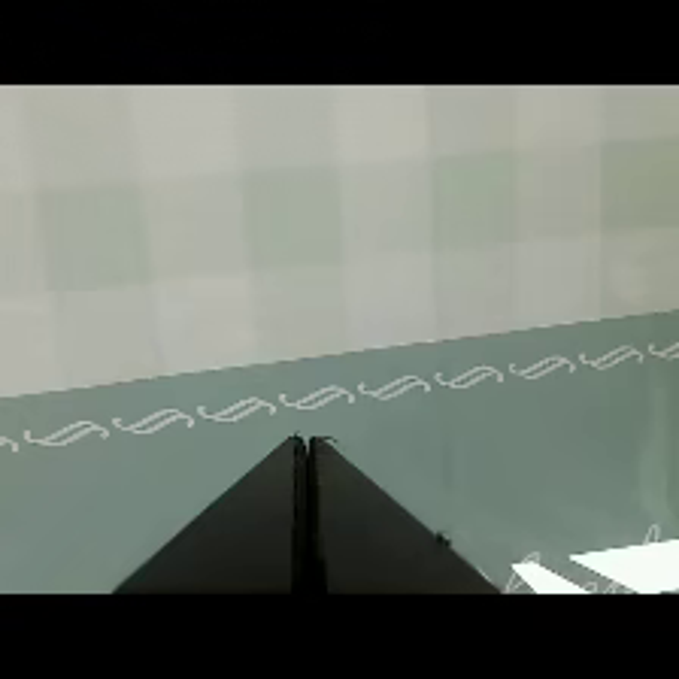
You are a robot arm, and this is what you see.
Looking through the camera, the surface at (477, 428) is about 0.333 metres away.
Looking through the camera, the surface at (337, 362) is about 0.313 metres away.
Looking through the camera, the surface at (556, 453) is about 0.344 metres away.
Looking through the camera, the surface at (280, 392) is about 0.311 metres away.
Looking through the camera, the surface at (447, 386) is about 0.326 metres away.
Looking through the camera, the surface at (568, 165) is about 0.312 metres away.
